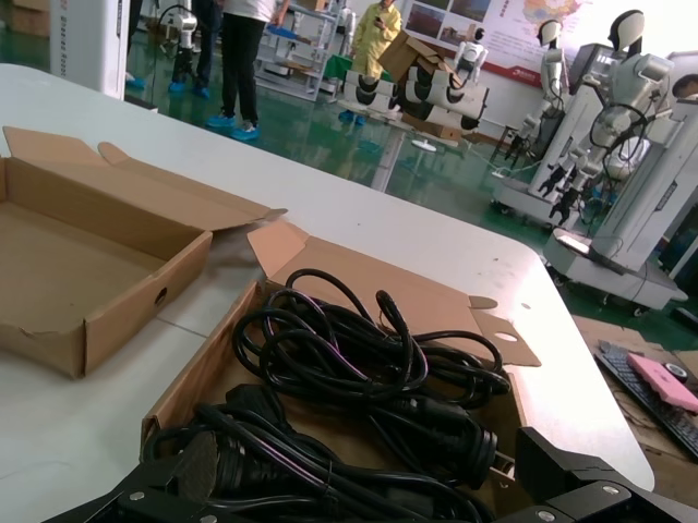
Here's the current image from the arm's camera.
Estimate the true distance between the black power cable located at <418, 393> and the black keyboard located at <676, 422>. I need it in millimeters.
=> 996 mm
